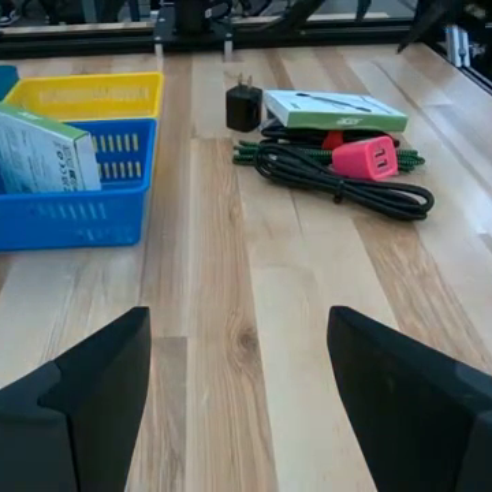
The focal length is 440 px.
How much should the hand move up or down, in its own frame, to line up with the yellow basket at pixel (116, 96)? You'd move 4.9 cm up.
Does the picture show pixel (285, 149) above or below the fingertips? In the picture, pixel (285, 149) is above the fingertips.
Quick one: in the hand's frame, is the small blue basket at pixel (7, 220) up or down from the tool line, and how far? You'd move 3.2 cm down.
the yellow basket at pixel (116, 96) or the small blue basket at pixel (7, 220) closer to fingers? The small blue basket is nearer.
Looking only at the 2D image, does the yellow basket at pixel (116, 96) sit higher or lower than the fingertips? The yellow basket at pixel (116, 96) is higher in the 2D image.
